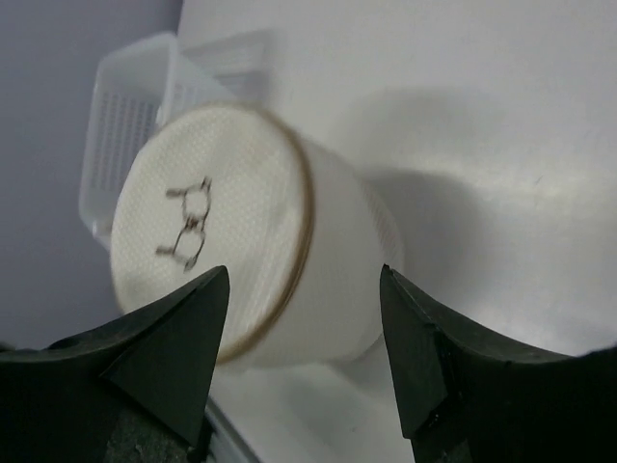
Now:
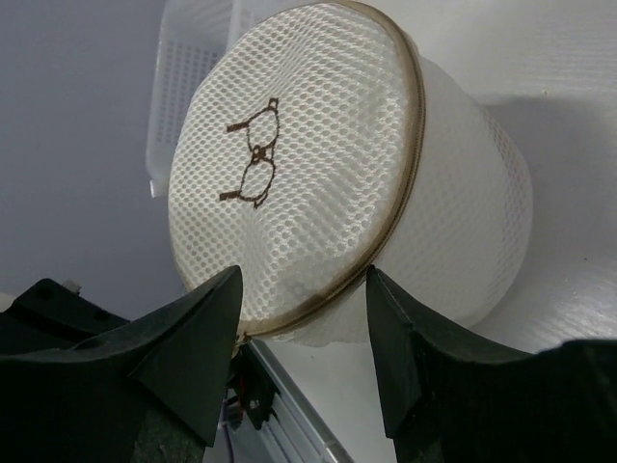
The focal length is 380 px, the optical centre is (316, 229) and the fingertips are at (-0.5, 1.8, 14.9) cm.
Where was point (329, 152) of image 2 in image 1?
[247, 236]
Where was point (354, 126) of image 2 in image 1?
[266, 220]
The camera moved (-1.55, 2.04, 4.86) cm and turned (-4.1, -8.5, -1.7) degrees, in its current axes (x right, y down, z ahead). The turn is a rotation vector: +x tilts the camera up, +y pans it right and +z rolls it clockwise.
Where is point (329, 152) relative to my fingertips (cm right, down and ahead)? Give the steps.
Same point in image 1: (247, 236)
Lens distortion: small
With the camera's turn undone = (247, 236) rotated by (4.1, 8.5, 1.7) degrees = (304, 208)
Disparity in y = 208 - 152 = 56 px
Pixels from centre = 208 - 229 = -21 px
Depth = (focal length * move down - pixels from centre * move ahead) / disparity = (380 * 2.04 - (-21) * 4.86) / 56 = (775.2 - (-102.06)) / 56 = 877.26 / 56 = 15.7 cm
Right of the camera = (x - centre x) * depth / focal length = (329 - 316) * 15.7 / 380 = 0.5 cm
Down from the camera = (y - centre y) * depth / focal length = (152 - 229) * 15.7 / 380 = -3.2 cm
From the fingertips = (right, down, depth) - fingertips = (0.5, -3.2, 15.7) - (-0.5, 1.8, 14.9) = (1.0, -5.0, 0.8) cm
Would closing now pinch that exact spot? no
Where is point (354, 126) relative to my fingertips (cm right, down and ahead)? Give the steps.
Same point in image 1: (266, 220)
Lens distortion: small
With the camera's turn undone = (266, 220) rotated by (4.1, 8.5, 1.7) degrees = (323, 192)
Disparity in y = 192 - 126 = 66 px
Pixels from centre = 192 - 229 = -37 px
Depth = (focal length * move down - pixels from centre * move ahead) / disparity = (380 * 2.04 - (-37) * 4.86) / 66 = (775.2 - (-179.82)) / 66 = 955.02 / 66 = 14.5 cm
Right of the camera = (x - centre x) * depth / focal length = (354 - 316) * 14.5 / 380 = 1.4 cm
Down from the camera = (y - centre y) * depth / focal length = (126 - 229) * 14.5 / 380 = -3.9 cm
From the fingertips = (right, down, depth) - fingertips = (1.4, -3.9, 14.5) - (-0.5, 1.8, 14.9) = (1.9, -5.7, -0.4) cm
Would closing now pinch that exact spot? no
